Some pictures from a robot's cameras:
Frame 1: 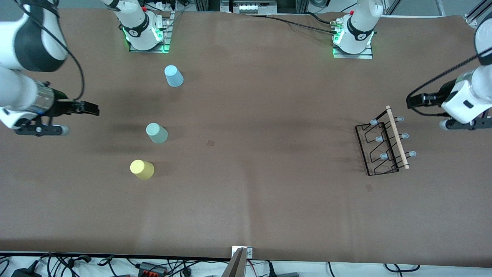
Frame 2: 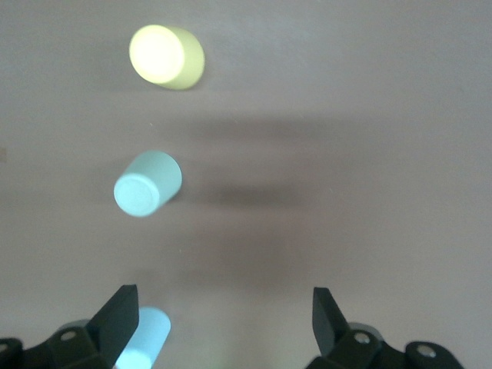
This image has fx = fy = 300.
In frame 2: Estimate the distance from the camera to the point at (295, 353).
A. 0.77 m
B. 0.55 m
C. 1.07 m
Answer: B. 0.55 m
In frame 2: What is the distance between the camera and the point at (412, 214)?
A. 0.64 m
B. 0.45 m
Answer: B. 0.45 m
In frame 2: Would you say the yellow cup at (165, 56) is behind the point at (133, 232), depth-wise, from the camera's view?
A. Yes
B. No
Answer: B. No
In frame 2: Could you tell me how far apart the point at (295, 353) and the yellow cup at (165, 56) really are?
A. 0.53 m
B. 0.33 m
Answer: A. 0.53 m
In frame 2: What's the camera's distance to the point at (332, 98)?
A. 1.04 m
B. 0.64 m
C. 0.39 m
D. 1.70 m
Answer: C. 0.39 m
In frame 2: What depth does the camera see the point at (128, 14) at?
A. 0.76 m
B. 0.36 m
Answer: B. 0.36 m
